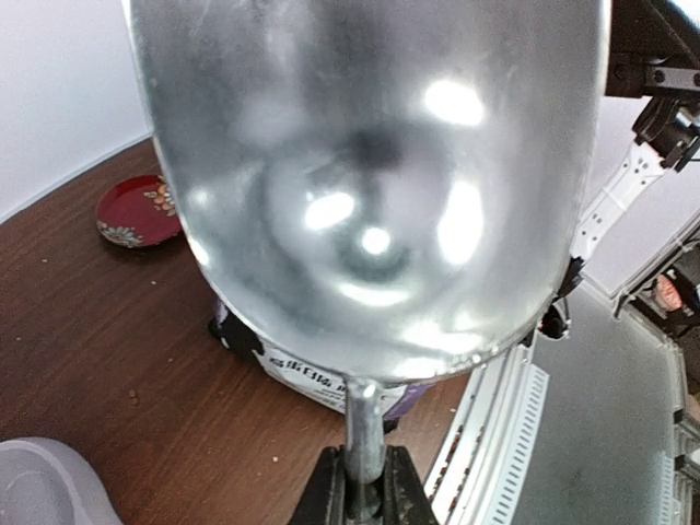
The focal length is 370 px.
how far away is the spot at pixel (186, 506) from the camera in this shot
Give it in inches. Roughly is fine.
11 inches

the camera and the spot at pixel (121, 391) less than 31 inches apart?
yep

Straight-line distance, the spot at pixel (188, 265) to the spot at pixel (271, 478), in inches? Roughly is fine.
12 inches

Is the spot at pixel (271, 478) set back farther from the camera than the spot at pixel (532, 435)?
nope

Depth of the spot at pixel (487, 411) from the viewer, in inches? Roughly is fine.
18 inches

Could you estimate how far the spot at pixel (188, 265) is from the camera, in inches? Roughly is fine.
18 inches

What's the distance from my viewpoint to the spot at pixel (92, 66), in inches? Roughly is fine.
17 inches

